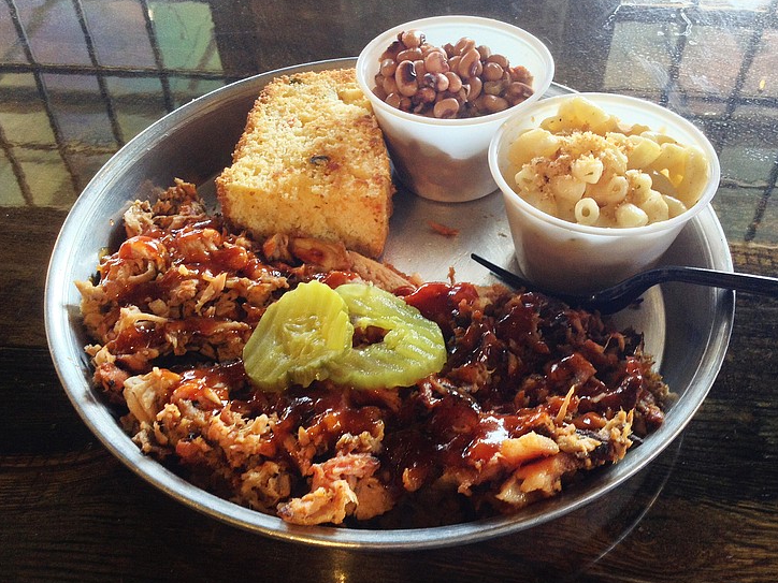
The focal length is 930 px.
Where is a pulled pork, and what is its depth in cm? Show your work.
Position in the image: (344, 434)
Edge pixels: (86, 326), (658, 425)
Span in pixels = √((658 − 86)² + (425 − 326)²) = 581 px
True span ≈ 17.5 cm
Depth = focal length × true span ÷ span in pixels = 930 × 17.5 ÷ 581 = 28.0 cm
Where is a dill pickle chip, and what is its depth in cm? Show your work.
Position in the image: (397, 345)
Edge pixels: (336, 288), (422, 377)
Span in pixels = √((422 − 336)² + (377 − 288)²) = 124 px
True span ≈ 3.8 cm
Depth = focal length × true span ÷ span in pixels = 930 × 3.8 ÷ 124 = 28.5 cm
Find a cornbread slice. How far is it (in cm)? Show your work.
Position in the image: (311, 165)
Edge pixels: (281, 77), (351, 249)
Span in pixels = √((351 − 281)² + (249 − 77)²) = 186 px
True span ≈ 6.9 cm
Depth = focal length × true span ÷ span in pixels = 930 × 6.9 ÷ 186 = 34.5 cm
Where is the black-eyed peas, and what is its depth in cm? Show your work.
Position in the image: (448, 78)
Edge pixels: (378, 71), (532, 87)
Span in pixels = √((532 − 378)² + (87 − 71)²) = 155 px
True span ≈ 5.8 cm
Depth = focal length × true span ÷ span in pixels = 930 × 5.8 ÷ 155 = 34.8 cm
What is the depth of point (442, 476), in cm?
26.1
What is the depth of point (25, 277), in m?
0.351
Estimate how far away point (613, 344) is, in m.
0.297
